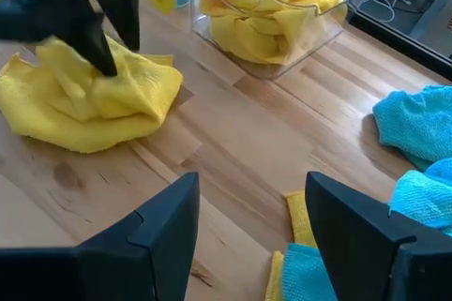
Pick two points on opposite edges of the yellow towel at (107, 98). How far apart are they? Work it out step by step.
Physical size ≈ 15.3 cm
Edge pixels: (2, 68), (165, 115)
Size in pixels = √((165 − 2)² + (115 − 68)²) = 170 px
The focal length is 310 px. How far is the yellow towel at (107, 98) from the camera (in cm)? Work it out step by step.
Depth = focal length × physical size ÷ size in pixels = 310 × 15.3 ÷ 170 = 27.9 cm
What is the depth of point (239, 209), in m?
0.269
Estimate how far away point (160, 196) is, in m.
0.082
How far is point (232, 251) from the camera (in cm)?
24.5
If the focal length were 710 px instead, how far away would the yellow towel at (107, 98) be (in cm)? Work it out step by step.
Depth = focal length × physical size ÷ size in pixels = 710 × 15.3 ÷ 170 = 63.9 cm
